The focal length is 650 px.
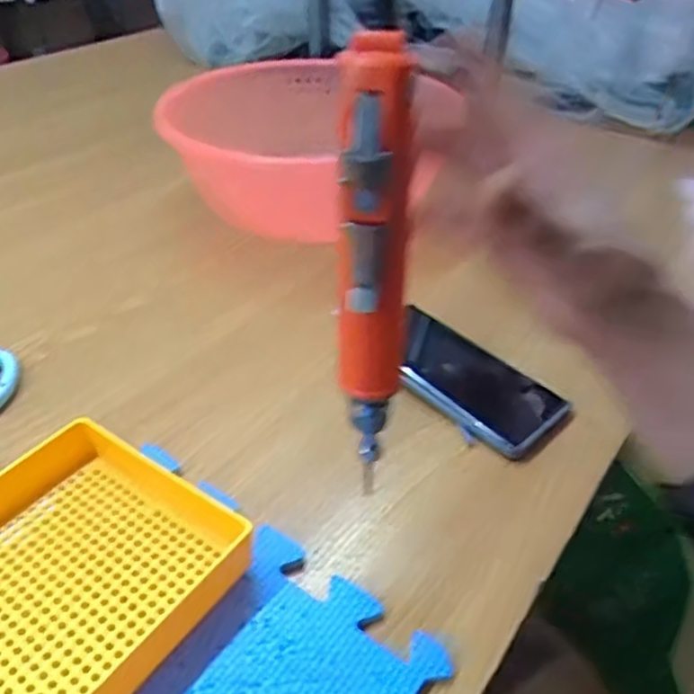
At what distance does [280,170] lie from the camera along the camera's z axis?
604mm

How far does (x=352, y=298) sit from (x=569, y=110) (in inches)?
43.64

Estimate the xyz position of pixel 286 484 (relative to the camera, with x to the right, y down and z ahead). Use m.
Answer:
(-0.042, 0.094, 0.448)

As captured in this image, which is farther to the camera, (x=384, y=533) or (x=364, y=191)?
(x=384, y=533)

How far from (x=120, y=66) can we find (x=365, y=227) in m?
1.27

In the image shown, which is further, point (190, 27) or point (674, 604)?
point (190, 27)

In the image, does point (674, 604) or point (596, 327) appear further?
point (674, 604)

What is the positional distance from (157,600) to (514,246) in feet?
0.85

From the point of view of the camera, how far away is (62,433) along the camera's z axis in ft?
1.38

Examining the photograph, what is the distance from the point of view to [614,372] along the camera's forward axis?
0.30 m

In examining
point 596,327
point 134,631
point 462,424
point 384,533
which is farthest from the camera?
point 462,424

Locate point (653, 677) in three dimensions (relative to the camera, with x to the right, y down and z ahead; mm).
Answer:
(417, 448, 888)

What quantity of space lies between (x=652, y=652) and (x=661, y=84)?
944 mm

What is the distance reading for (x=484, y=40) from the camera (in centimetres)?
113.1

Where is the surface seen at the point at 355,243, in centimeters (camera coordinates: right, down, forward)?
(0.4, -4.3, 27.2)

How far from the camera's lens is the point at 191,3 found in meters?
1.18

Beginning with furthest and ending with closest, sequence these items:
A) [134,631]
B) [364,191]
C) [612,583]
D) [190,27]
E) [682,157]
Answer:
1. [190,27]
2. [682,157]
3. [612,583]
4. [134,631]
5. [364,191]

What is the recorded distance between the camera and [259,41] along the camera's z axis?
117.9 cm

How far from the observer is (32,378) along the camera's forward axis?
525 millimetres

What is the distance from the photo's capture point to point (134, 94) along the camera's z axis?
1338 mm

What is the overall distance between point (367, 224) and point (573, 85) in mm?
1023

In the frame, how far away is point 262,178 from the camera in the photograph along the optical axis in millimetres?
628

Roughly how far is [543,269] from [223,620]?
245 mm
